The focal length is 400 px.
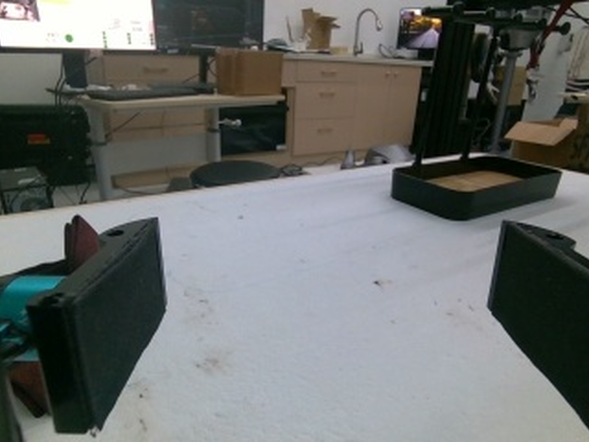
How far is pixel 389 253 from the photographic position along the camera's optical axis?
31.2 centimetres

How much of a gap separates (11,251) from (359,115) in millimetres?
3114

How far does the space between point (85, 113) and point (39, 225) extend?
7.289 ft

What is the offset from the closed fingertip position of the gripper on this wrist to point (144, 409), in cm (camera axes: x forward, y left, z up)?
(5.0, 7.0, -7.2)

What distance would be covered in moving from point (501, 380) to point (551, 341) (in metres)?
0.14

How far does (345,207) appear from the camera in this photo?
0.41 m

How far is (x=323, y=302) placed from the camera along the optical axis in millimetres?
244

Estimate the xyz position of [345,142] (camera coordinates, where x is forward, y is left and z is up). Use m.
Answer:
(3.205, -0.404, 0.628)

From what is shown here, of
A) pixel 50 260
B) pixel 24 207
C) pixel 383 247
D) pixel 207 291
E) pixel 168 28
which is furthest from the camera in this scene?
pixel 168 28

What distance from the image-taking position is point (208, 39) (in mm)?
1794

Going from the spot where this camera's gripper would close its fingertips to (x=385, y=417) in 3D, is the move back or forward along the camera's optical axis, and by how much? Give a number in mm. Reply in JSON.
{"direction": "forward", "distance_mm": 54}

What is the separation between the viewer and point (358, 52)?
3.41 metres

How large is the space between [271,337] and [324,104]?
9.666 feet

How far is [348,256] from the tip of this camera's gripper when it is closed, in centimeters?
19.6

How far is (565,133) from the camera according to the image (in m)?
2.06

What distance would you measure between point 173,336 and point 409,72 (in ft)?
11.59

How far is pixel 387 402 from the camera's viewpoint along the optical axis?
0.17 metres

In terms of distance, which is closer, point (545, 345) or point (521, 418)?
point (545, 345)

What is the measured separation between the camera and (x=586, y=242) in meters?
0.35

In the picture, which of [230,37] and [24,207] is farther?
[230,37]

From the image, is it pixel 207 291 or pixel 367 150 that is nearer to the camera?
pixel 207 291

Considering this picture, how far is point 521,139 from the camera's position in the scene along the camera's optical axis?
2123 mm

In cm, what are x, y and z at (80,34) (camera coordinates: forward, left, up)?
(141.8, 77.9, 68.0)

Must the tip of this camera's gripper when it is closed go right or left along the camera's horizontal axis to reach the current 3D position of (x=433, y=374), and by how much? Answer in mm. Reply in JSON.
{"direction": "right", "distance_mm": 58}

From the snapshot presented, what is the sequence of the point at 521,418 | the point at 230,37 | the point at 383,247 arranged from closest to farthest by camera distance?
the point at 521,418 < the point at 383,247 < the point at 230,37

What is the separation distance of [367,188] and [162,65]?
220.3 cm

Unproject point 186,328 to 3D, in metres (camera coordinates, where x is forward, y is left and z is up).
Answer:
(0.215, 0.058, -0.058)
